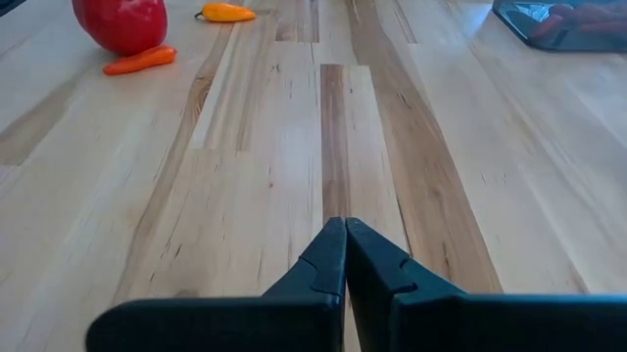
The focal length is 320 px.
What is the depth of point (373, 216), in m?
0.179
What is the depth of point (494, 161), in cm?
21.4
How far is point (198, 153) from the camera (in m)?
0.204
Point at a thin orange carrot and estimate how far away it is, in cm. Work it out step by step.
Location: (160, 55)
Edge pixels: (103, 70), (177, 51)
Size in pixels = √((177 - 103)² + (70 - 51)²) = 76 px
Actual size ≈ 5.9 cm
Depth = focal length · actual size / size in pixels = 320 · 5.9 / 76 = 24.8 cm
